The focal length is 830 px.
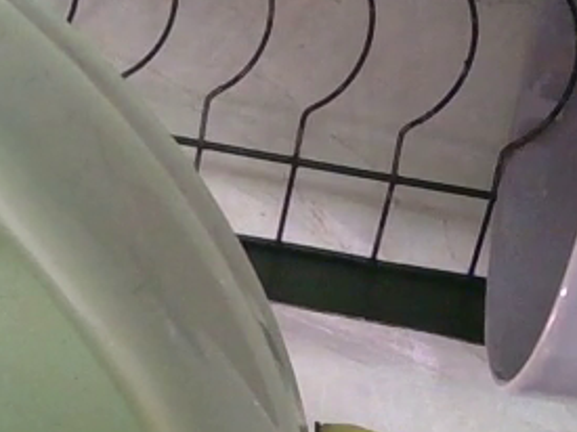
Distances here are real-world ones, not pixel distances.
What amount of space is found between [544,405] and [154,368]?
1.014 ft

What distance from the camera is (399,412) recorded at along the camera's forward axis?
349 mm

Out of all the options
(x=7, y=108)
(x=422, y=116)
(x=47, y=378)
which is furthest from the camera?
(x=422, y=116)

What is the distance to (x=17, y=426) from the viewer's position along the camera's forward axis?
13.7 centimetres

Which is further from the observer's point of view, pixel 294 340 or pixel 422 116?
pixel 294 340

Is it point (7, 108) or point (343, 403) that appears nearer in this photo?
point (7, 108)

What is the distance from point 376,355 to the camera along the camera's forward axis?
0.343 metres

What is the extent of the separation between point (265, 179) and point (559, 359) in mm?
172

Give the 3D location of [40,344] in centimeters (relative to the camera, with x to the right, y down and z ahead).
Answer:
(-3.9, 2.0, 13.0)

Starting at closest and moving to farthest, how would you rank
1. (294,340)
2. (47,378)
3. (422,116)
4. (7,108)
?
(7,108) → (47,378) → (422,116) → (294,340)

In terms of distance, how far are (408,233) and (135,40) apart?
13.0cm

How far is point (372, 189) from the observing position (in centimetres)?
32.1

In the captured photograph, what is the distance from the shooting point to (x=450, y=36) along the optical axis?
30.0cm

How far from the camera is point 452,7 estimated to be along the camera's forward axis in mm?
297

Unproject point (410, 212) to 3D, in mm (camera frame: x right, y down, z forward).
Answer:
(47, -2, 322)

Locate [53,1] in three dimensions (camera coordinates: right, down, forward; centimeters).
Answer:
(-9.2, -8.4, 31.4)

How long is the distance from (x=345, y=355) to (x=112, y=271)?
291 mm

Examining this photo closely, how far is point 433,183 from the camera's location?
31.6 cm

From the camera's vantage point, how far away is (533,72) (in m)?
0.295

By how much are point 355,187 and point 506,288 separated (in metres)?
0.082

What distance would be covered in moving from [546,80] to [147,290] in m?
0.252

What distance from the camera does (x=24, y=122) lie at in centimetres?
6.0

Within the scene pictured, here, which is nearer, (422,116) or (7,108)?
(7,108)
